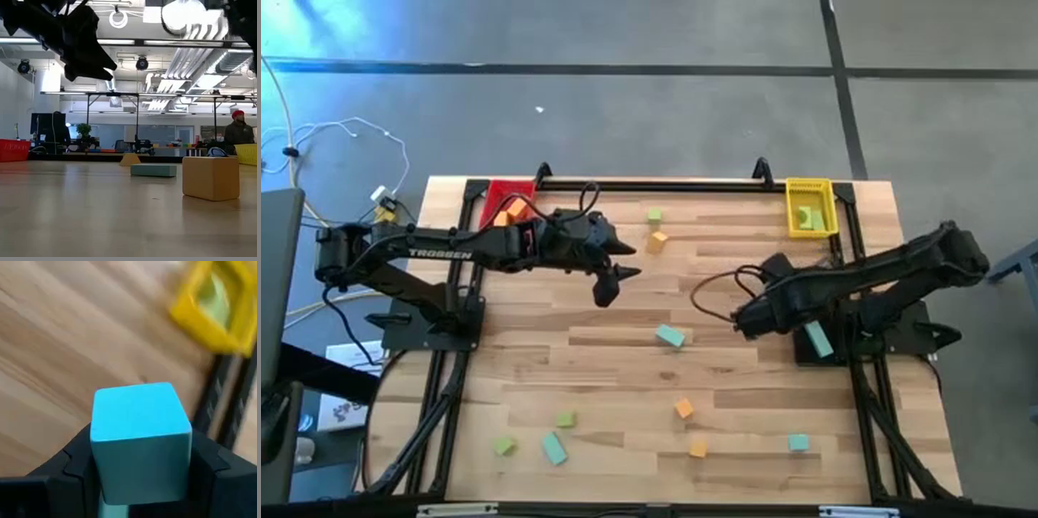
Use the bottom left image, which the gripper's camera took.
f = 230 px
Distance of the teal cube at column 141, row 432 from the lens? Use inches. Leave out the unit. 2.8
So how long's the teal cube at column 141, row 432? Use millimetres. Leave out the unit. 46
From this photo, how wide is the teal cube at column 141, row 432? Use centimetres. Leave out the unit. 3.1
